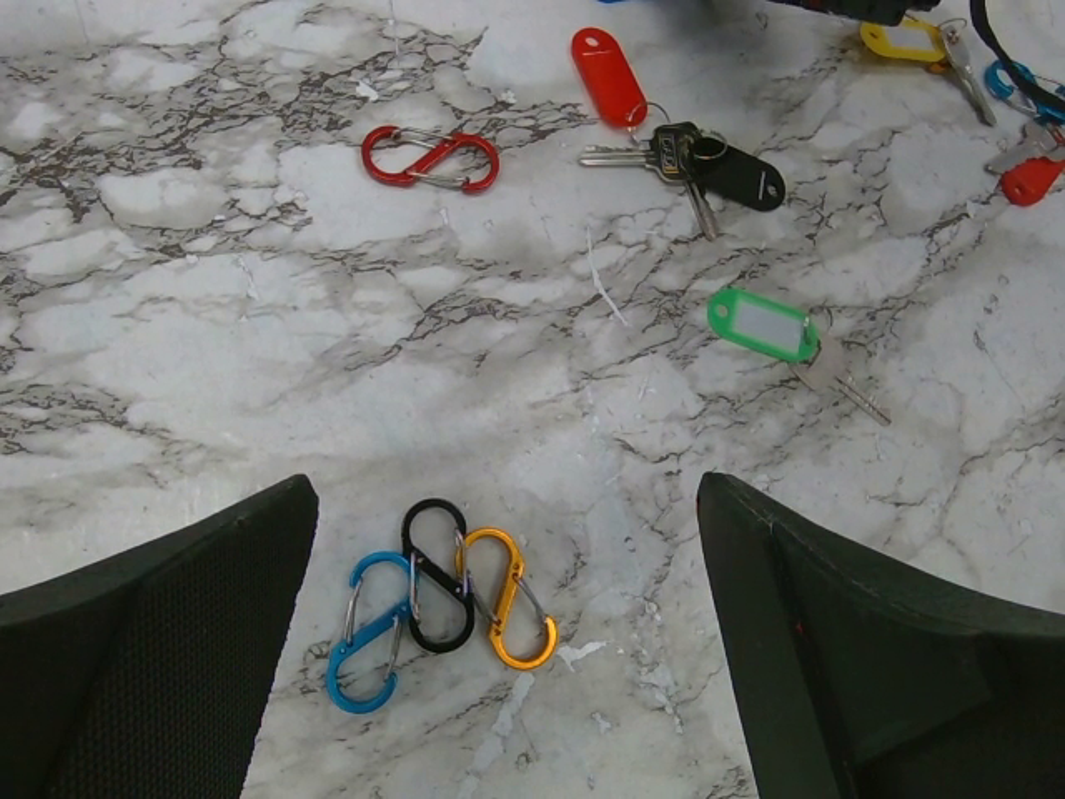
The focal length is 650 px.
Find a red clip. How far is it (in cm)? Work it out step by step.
Location: (441, 145)
Edge pixels: (361, 152), (498, 167)
Span in the image = √((498 - 361)² + (167 - 152)²) = 138 px
Real span ≈ 5.1 cm
Depth = focal length × real span / span in the image = 650 × 5.1 / 138 = 24.0 cm
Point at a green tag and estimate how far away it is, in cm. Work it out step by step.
Location: (749, 320)
Edge pixels: (709, 306), (818, 344)
Span in the image = √((818 - 709)² + (344 - 306)²) = 115 px
Real span ≈ 4.9 cm
Depth = focal length × real span / span in the image = 650 × 4.9 / 115 = 27.7 cm
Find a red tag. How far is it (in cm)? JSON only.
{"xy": [604, 70], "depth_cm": 26.9}
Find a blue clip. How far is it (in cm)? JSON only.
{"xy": [353, 641], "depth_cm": 21.2}
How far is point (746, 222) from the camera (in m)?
0.277
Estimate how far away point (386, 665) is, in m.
0.217
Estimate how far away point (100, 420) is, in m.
0.210
